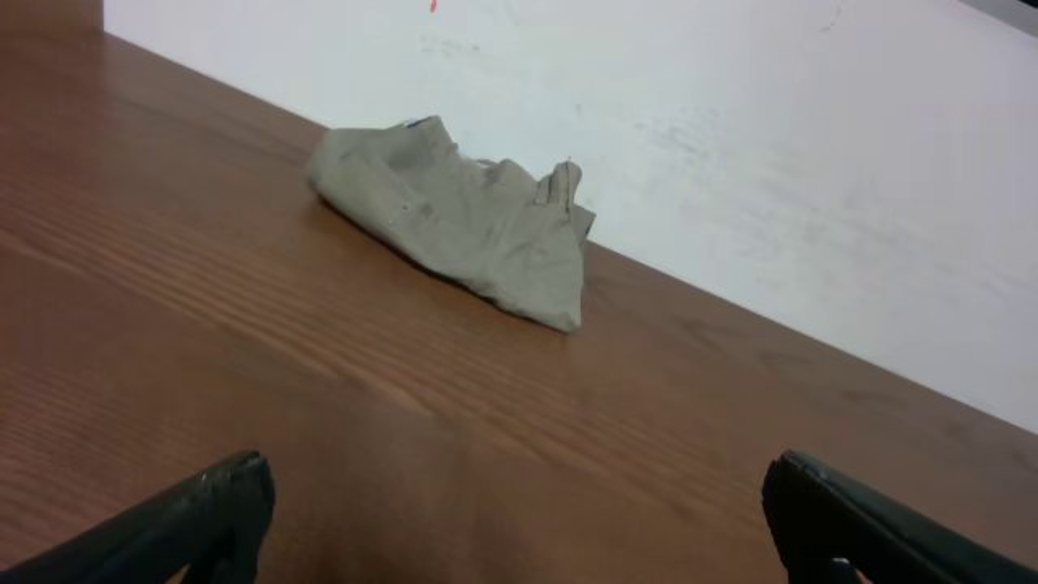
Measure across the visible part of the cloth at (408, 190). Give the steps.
True span ≈ 24.9 cm
Endpoints: (314, 157), (581, 252)
Span in the image = √((581 - 314)² + (252 - 157)²) = 283 px
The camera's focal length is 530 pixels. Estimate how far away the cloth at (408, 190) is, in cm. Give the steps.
Depth = focal length × true span / span in the image = 530 × 24.9 / 283 = 46.6 cm
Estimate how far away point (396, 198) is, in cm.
43.6
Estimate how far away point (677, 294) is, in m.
0.604
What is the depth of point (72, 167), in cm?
38.7
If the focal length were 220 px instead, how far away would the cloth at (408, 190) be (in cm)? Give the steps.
Depth = focal length × true span / span in the image = 220 × 24.9 / 283 = 19.4 cm
